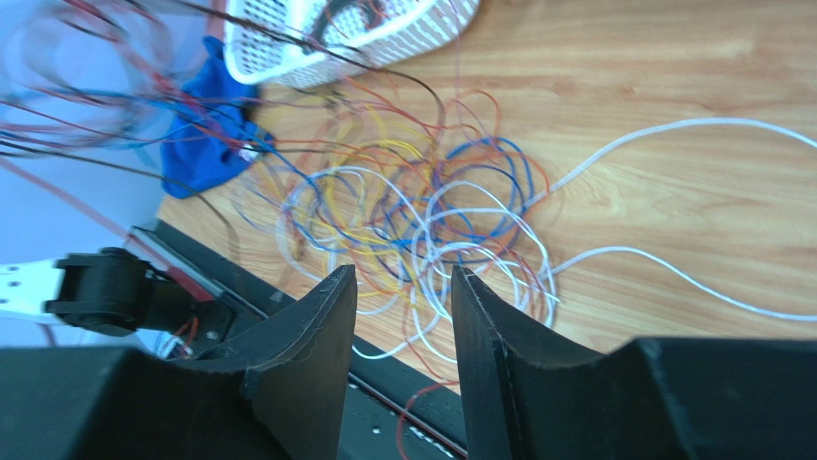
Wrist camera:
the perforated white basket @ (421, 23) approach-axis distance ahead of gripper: 29.0 cm
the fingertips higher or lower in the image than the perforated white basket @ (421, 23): Lower
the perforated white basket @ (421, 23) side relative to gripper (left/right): Right
